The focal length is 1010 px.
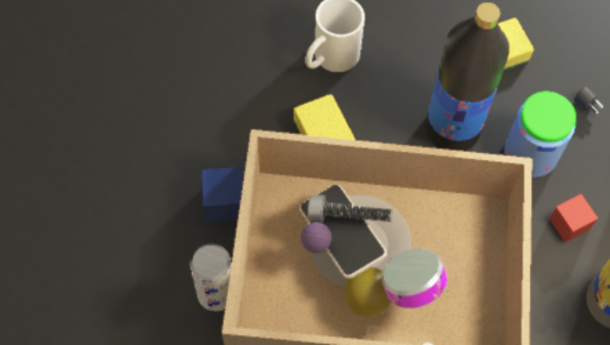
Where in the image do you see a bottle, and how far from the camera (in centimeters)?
(467,80), 137.7 centimeters

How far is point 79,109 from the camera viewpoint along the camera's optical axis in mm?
1587

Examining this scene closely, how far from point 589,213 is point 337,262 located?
15.27 inches

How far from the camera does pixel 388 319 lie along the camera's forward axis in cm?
144.2

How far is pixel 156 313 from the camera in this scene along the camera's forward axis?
144.5 cm

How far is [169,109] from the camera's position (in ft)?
5.21

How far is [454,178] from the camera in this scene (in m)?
1.49

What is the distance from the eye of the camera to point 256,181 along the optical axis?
1.49 metres

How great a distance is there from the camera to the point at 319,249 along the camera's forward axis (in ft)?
4.56

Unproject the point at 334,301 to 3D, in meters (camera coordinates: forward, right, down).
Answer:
(1.453, 0.043, 0.186)

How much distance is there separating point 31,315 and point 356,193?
1.640 feet

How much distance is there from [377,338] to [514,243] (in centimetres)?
23.9

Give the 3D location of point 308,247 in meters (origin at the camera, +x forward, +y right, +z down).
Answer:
(1.391, 0.005, 0.103)

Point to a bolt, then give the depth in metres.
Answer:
[347,211], 1.414 metres

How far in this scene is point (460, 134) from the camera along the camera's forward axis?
4.959ft
